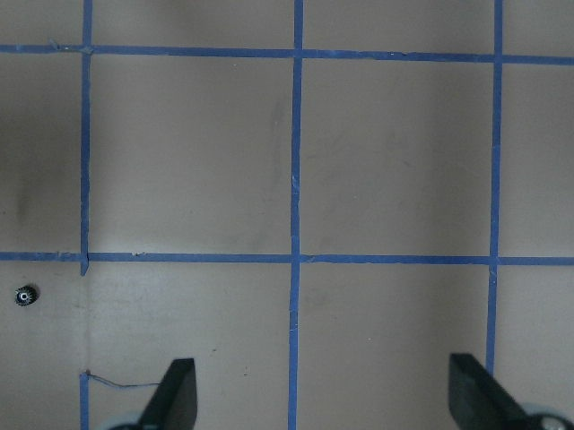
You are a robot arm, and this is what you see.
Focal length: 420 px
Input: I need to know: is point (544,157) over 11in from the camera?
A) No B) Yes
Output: B)
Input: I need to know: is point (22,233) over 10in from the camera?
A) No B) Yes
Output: B)
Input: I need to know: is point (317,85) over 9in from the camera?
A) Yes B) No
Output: A)
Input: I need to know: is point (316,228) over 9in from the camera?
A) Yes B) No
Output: A)
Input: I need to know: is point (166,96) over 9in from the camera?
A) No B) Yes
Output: B)
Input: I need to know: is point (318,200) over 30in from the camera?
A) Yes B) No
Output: B)
